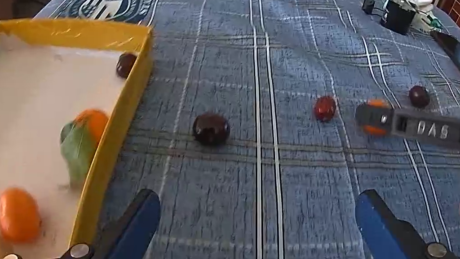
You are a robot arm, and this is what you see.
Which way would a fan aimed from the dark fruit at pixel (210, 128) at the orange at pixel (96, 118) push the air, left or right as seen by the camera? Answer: Left.
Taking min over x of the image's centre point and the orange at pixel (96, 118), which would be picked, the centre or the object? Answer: The object.
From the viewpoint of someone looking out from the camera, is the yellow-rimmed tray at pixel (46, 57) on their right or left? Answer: Left.
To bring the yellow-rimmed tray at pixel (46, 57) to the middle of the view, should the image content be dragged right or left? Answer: Right.
